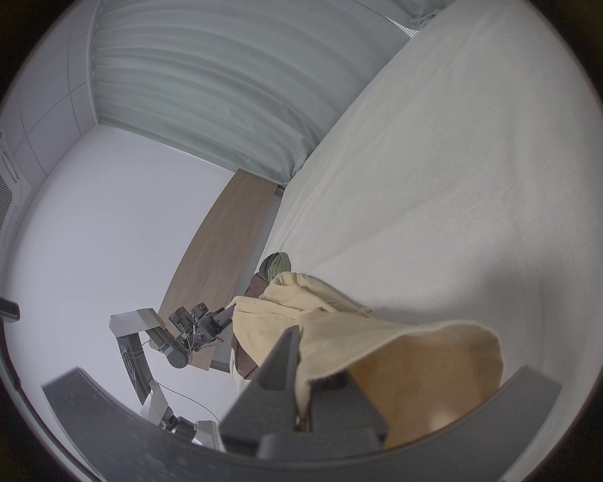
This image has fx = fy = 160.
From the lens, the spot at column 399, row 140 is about 26 cm away.
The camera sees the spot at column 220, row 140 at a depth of 111 cm.
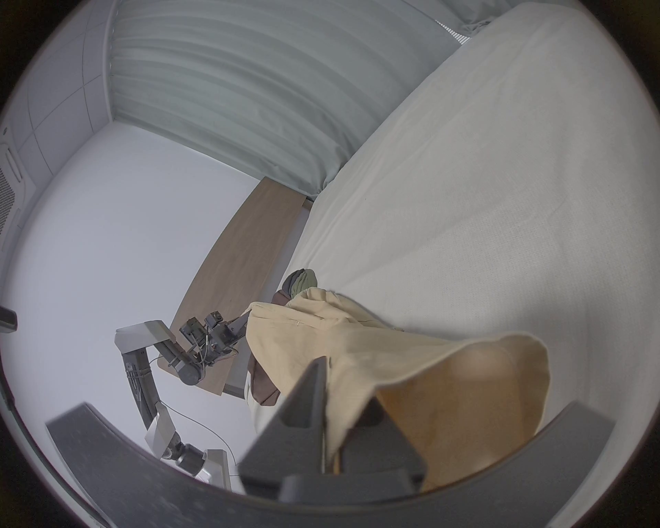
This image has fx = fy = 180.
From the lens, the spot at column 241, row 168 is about 126 cm away.
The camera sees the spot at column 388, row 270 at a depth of 27 cm.
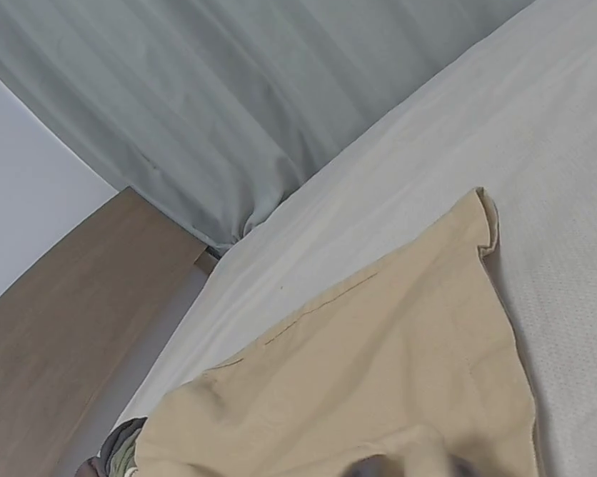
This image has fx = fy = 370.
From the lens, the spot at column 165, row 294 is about 128 cm away.
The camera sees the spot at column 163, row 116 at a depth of 127 cm.
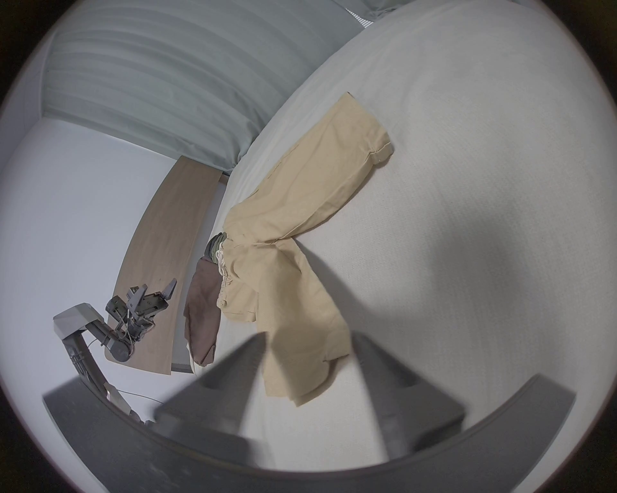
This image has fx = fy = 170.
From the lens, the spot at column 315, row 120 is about 32 cm away.
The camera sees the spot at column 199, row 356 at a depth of 38 cm.
